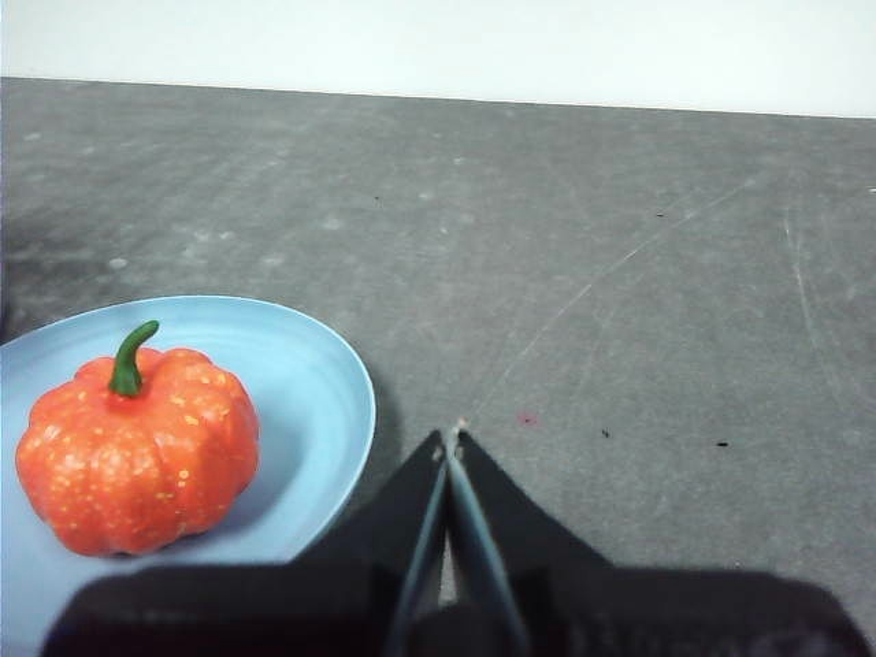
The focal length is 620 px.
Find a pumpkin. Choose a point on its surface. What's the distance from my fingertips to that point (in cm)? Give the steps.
Where the fingertips would meet: pixel (448, 445), depth ≈ 13.4 cm
Pumpkin: pixel (137, 448), depth ≈ 21.1 cm
Forward = object depth - fingertip depth = 21.1 - 13.4 = 7.7 cm
Right of the fingertips ≈ -10.6 cm
Down from the fingertips ≈ 1.5 cm
Straight-line distance = √(forward² + right² + down²) = √(7.7² + (-10.6)² + 1.5²) = 13.2 cm
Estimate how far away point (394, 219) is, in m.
0.475
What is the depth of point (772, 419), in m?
0.302
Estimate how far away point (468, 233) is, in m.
0.457
